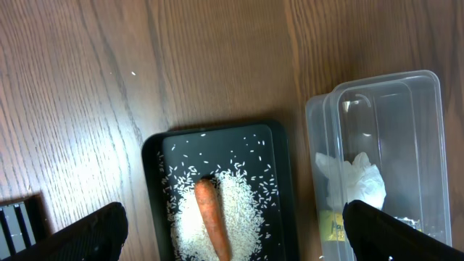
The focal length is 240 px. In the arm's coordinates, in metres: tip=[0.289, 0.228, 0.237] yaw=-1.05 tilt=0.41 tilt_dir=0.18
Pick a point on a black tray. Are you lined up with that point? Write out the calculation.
Black tray: at (222, 140)
Spot straight below the gripper: (208, 141)
Offset right in the picture ~ 0.021 m
Offset up in the picture ~ 0.002 m
Picture right, in the arm's axes = (cos(yaw), sin(yaw)) = (cos(-1.05), sin(-1.05)) = (0.498, -0.867)
Picture up, in the arm's axes = (-sin(yaw), cos(yaw)) = (0.867, 0.498)
Move = offset right * picture right + offset up * picture up = 0.021 * (0.498, -0.867) + 0.002 * (0.867, 0.498) = (0.012, -0.017) m
New position = tip + move = (0.289, 0.228) + (0.012, -0.017) = (0.301, 0.211) m
Length of the move = sqrt(0.012**2 + (-0.017)**2) = 0.021 m
Lined up (within 0.02 m)? 0.021 >= 0.02, so no
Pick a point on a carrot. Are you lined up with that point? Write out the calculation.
Carrot: at (205, 193)
Spot straight below the gripper: (208, 141)
Offset right in the picture ~ -0.005 m
Offset up in the picture ~ -0.067 m
Picture right, in the arm's axes = (cos(yaw), sin(yaw)) = (cos(-1.05), sin(-1.05)) = (0.498, -0.867)
Picture up, in the arm's axes = (-sin(yaw), cos(yaw)) = (0.867, 0.498)
Move = offset right * picture right + offset up * picture up = -0.005 * (0.498, -0.867) + (-0.067) * (0.867, 0.498) = (-0.061, -0.029) m
New position = tip + move = (0.289, 0.228) + (-0.061, -0.029) = (0.228, 0.199) m
Length of the move = sqrt((-0.061)**2 + (-0.029)**2) = 0.068 m
Lined up (within 0.02 m)? 0.068 >= 0.02, so no
